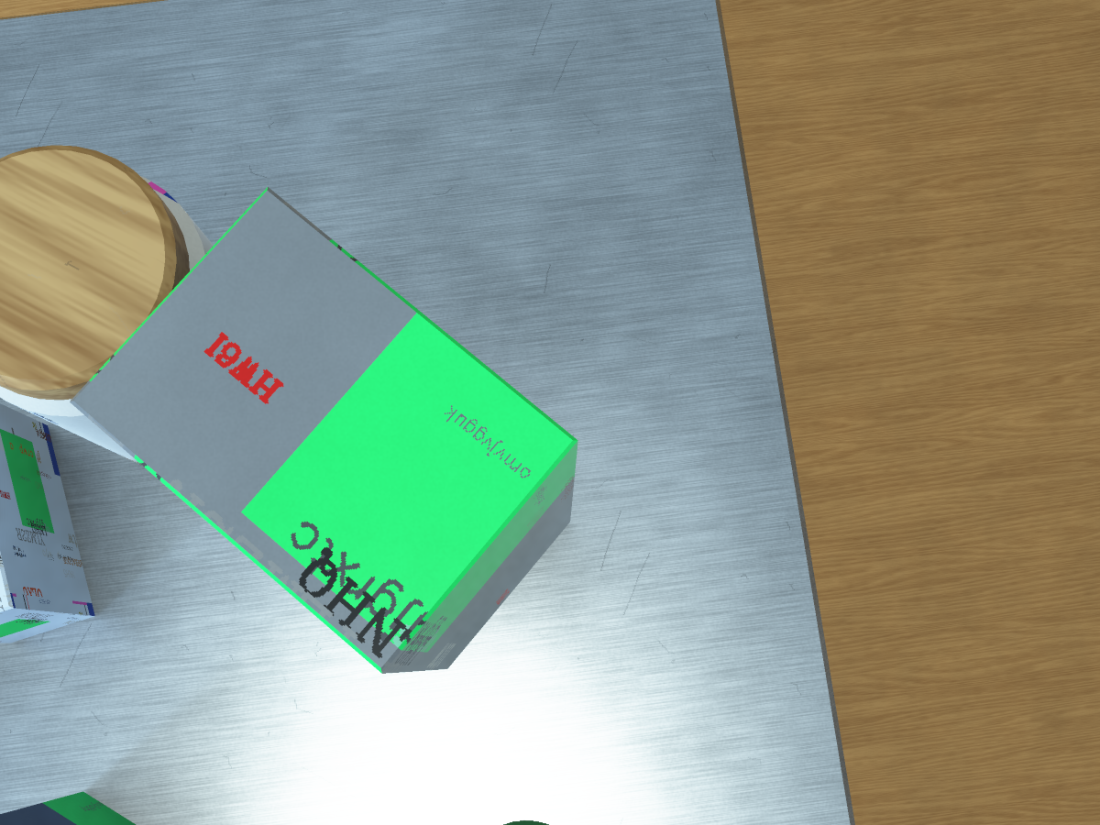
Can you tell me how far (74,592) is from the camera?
401 millimetres

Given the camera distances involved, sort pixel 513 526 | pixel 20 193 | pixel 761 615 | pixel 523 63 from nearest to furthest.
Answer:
1. pixel 513 526
2. pixel 20 193
3. pixel 761 615
4. pixel 523 63

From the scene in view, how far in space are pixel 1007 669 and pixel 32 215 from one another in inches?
37.24

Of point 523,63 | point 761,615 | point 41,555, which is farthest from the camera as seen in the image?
point 523,63

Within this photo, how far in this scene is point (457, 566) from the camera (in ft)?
0.85

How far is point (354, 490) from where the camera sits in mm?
262

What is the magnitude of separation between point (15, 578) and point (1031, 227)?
0.99 meters

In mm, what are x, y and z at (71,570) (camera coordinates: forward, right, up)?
(404, -152, -50)

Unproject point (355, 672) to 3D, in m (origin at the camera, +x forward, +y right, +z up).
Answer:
(0.410, -0.063, -0.084)

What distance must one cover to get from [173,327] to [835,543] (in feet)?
2.88

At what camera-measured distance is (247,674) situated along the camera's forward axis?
16.13 inches

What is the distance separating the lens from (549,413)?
1.396 ft

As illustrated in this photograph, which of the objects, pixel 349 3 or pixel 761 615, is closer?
pixel 761 615

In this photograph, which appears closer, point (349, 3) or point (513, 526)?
point (513, 526)

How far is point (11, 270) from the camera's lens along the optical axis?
29.2 centimetres

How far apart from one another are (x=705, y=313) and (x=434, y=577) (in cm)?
20.2

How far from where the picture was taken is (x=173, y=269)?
0.963 feet

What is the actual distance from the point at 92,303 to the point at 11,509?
110mm

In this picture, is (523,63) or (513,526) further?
(523,63)

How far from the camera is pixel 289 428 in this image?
26.4cm

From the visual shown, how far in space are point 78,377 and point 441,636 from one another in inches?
4.10

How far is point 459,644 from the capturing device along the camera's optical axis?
0.38 metres

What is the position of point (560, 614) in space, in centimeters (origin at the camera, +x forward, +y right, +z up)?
(41.3, 0.3, -6.6)
